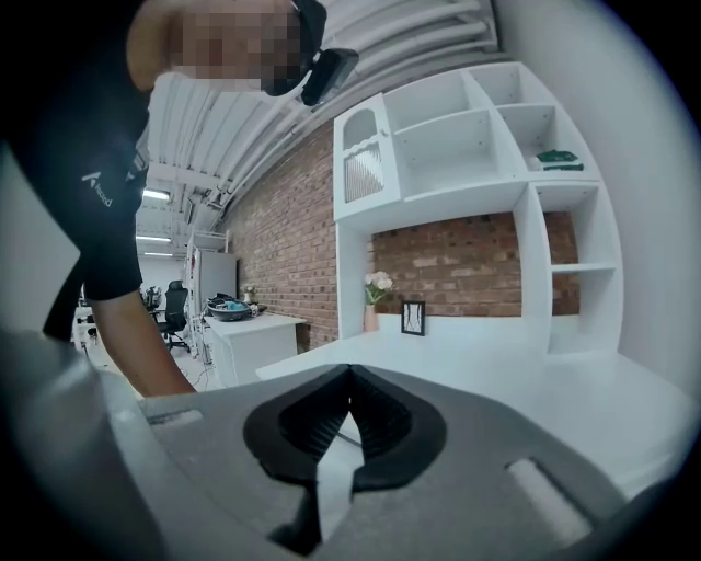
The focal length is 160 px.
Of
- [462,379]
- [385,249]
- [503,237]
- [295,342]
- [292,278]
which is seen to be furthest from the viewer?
[292,278]

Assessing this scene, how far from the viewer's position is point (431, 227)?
772mm

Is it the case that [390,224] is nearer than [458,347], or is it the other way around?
[458,347]

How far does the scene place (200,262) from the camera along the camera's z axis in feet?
5.790

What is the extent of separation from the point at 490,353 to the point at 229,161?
3.547 m

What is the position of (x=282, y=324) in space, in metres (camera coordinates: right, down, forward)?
(-0.501, 0.349, 1.122)

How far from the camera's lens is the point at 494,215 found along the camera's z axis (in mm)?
593

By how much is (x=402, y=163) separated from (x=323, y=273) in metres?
0.875

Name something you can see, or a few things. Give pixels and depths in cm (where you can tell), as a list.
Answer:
- brick wall (295, 241): 143.4 cm
- white desk (526, 379)

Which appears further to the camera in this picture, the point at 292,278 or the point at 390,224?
the point at 292,278

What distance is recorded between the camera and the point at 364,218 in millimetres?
691

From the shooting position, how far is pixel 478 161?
560 mm

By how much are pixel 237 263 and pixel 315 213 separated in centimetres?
189.3

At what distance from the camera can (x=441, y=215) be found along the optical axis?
63.1 centimetres

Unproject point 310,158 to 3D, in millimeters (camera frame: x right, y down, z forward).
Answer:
(-393, -1150, 1376)

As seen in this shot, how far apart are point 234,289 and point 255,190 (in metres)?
1.514

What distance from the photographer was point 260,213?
6.292 feet

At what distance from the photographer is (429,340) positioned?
0.610m
